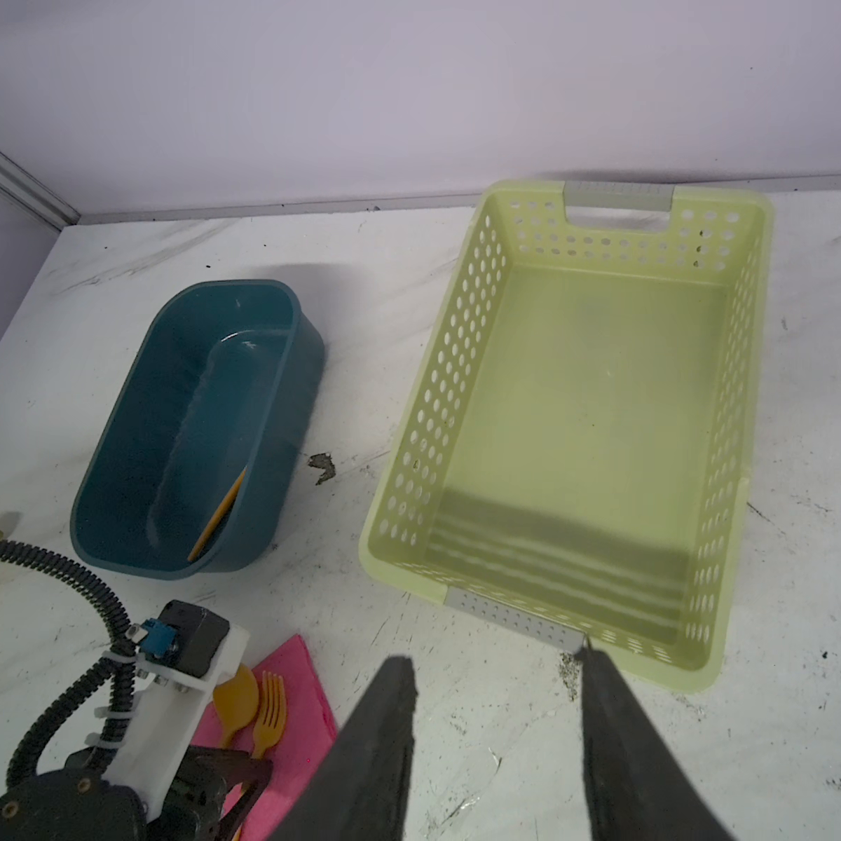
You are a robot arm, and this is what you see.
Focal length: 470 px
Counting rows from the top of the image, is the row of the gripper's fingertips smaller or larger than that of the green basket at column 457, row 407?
larger
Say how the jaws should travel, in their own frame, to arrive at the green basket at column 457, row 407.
2.2 centimetres to the left; 8.7 centimetres down; 28.3 centimetres forward
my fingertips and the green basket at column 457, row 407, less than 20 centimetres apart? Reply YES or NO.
NO
